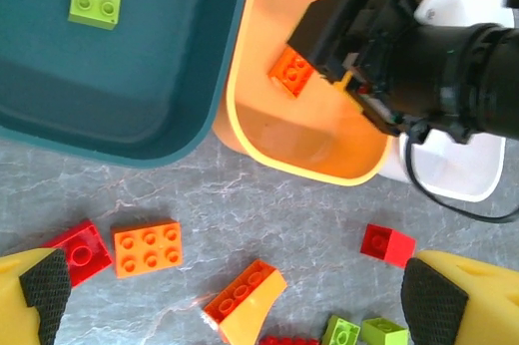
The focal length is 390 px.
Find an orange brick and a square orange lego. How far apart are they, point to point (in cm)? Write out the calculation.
Orange brick: at (291, 72), depth ≈ 35.6 cm
Square orange lego: at (150, 247), depth ≈ 28.3 cm
Gap in the image plane ≈ 17.8 cm
Depth gap = 35.6 - 28.3 = 7.3 cm
Distance = √(gap in the image plane² + depth gap²) = √(17.8² + 7.3²) = 19.2 cm
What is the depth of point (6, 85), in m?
0.259
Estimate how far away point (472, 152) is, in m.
0.438
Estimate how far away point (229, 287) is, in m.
0.329
